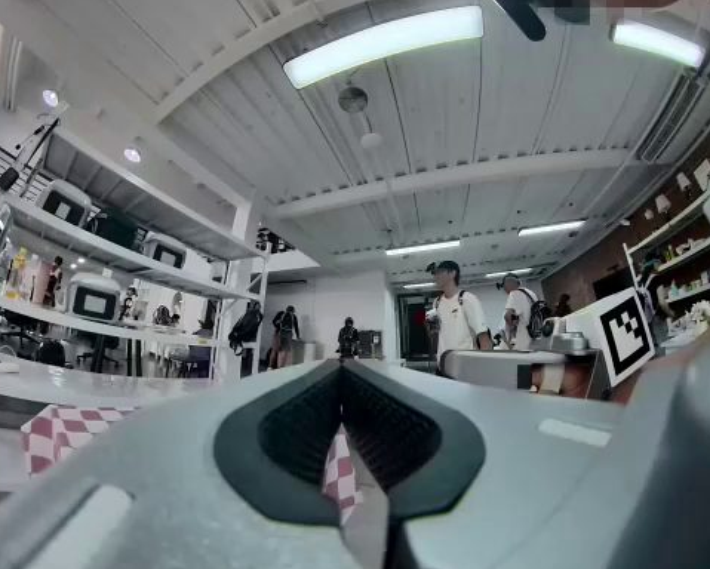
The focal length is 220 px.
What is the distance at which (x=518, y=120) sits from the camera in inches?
63.25

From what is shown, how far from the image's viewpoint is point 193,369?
2881mm

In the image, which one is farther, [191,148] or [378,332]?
[378,332]

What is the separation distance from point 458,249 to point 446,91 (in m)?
3.763

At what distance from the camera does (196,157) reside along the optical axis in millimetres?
1728

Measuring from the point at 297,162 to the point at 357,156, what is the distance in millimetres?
697

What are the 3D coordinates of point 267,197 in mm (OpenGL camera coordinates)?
(-1240, 1215, -2856)

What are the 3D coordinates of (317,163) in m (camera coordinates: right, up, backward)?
(-0.411, 1.364, -2.265)

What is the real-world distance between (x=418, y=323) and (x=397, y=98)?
5.685m

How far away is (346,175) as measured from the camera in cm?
248.4

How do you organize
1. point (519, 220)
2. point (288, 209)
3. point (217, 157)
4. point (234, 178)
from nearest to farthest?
point (217, 157) < point (234, 178) < point (288, 209) < point (519, 220)

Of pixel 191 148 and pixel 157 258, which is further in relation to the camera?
pixel 191 148

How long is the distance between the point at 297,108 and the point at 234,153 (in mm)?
947

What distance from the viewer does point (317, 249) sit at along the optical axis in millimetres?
4368

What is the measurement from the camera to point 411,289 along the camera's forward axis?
6.405 metres

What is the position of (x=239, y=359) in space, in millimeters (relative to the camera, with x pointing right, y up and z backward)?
(-1231, -843, -2227)

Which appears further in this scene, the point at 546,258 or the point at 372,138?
the point at 546,258

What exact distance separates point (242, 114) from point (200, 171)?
0.788 m

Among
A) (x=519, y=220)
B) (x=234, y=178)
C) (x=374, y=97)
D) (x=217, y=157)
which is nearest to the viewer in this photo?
(x=374, y=97)

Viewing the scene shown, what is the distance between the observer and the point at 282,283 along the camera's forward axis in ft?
20.703

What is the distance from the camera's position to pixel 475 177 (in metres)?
2.254

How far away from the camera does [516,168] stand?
6.876 feet

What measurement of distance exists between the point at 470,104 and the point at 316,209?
7.139 ft
